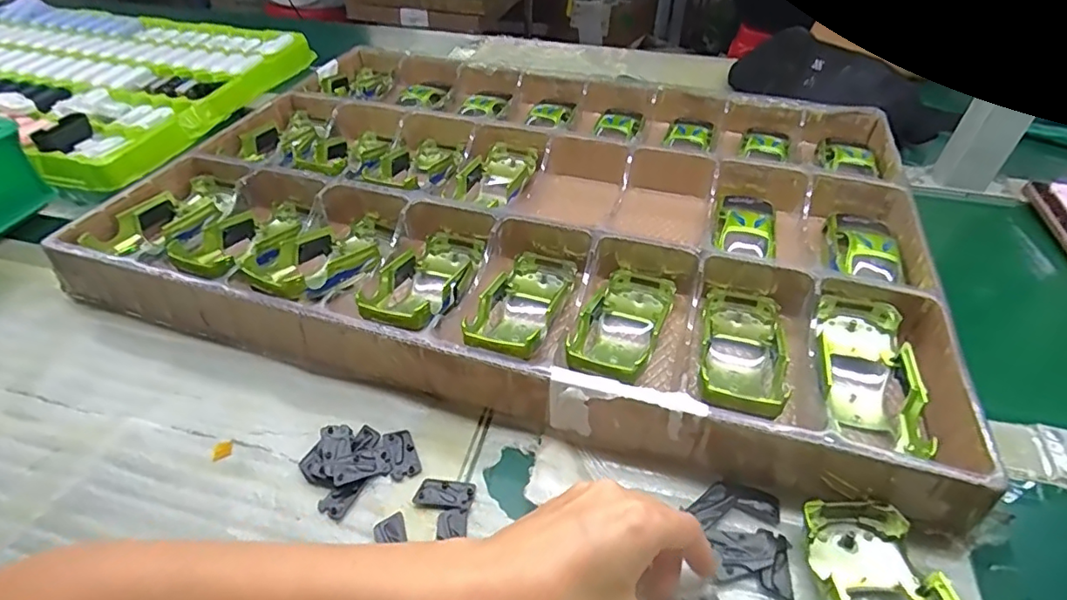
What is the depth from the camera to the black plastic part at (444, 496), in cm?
32.3
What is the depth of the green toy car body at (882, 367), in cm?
35.7
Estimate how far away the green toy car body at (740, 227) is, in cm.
46.7
